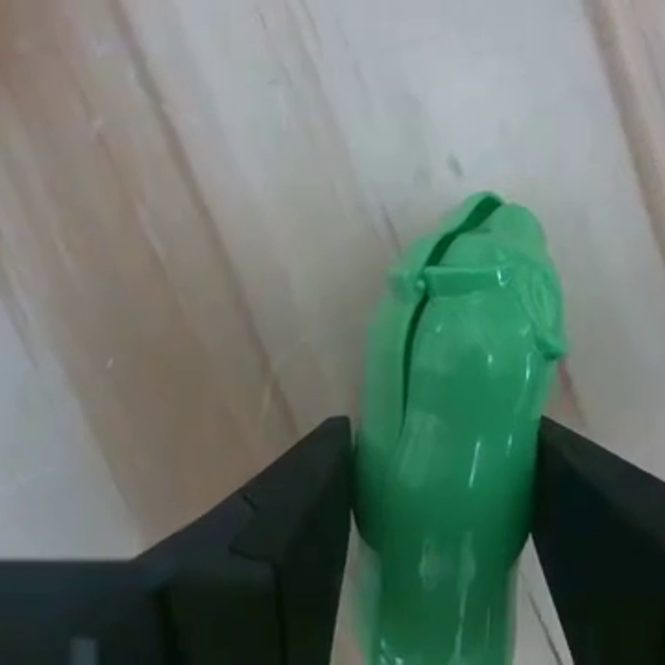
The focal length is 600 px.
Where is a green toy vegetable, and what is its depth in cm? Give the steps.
Location: (457, 416)
Endpoints: (358, 419), (536, 442)
Apparent size = sqrt((536 - 358)^2 + (442 - 419)^2) = 179 px
True size: about 2.6 cm
Depth = focal length * true size / apparent size = 600 * 2.6 / 179 = 8.7 cm
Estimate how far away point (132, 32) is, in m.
0.103
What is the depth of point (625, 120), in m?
0.110
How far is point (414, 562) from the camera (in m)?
0.085
